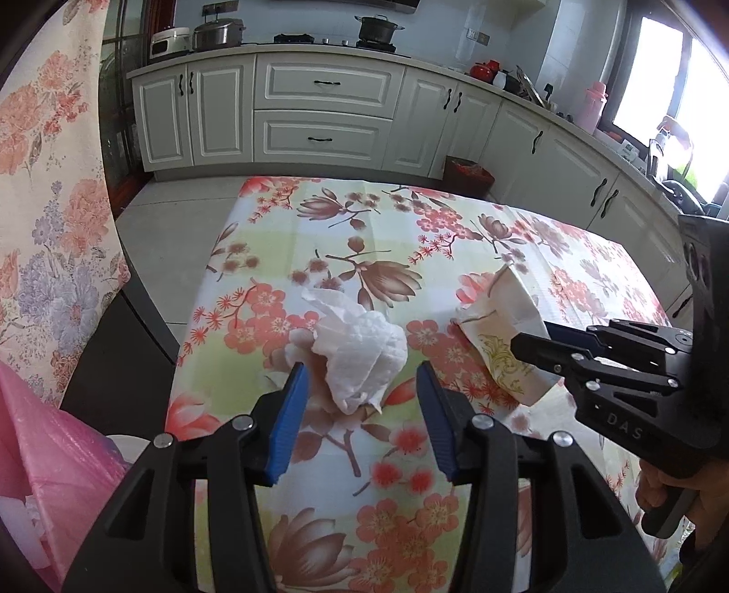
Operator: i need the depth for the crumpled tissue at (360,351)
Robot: 5.5 inches.
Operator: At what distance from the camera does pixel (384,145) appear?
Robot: 54.2 inches.
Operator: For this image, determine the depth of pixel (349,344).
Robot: 5.5 inches.
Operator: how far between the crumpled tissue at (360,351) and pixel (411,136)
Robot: 60.6 inches.
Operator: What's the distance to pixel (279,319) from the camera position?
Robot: 7.6 inches.
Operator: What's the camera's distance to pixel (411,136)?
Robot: 52.7 inches.
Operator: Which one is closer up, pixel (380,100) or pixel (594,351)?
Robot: Pixel (594,351).
